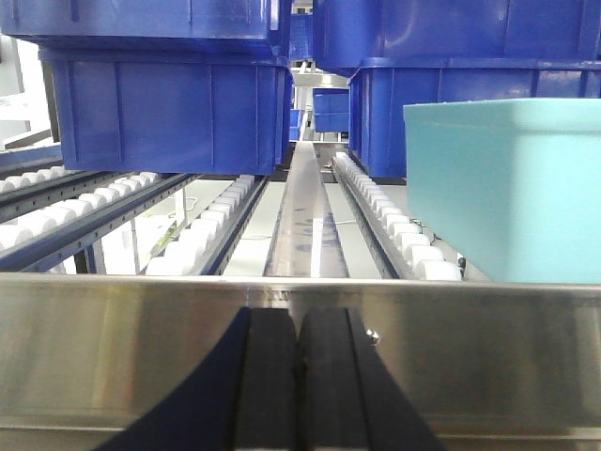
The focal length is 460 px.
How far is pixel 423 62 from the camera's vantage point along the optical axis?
638 millimetres

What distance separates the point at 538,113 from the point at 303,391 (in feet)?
0.681

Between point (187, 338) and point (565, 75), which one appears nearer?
point (187, 338)

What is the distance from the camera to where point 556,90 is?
2.080 ft

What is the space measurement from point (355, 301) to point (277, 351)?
126mm

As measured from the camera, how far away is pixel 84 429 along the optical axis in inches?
8.31

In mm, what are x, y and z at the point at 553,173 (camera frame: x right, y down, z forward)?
(133, -16, 236)

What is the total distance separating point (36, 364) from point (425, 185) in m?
0.328

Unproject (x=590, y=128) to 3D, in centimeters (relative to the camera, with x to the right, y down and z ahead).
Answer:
(14.5, -3.7, 22.5)

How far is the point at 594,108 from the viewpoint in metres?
0.221

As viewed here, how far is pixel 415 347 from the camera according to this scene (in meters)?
0.208

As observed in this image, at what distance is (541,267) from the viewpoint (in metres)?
0.244

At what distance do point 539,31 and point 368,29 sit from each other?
25.9cm

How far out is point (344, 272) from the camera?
302 mm

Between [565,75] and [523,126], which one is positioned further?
[565,75]

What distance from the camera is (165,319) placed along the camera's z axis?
0.209 metres

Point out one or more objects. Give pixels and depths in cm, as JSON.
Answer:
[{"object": "roller lanes", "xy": [208, 226], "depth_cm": 42.3}]

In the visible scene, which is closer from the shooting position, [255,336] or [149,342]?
[255,336]
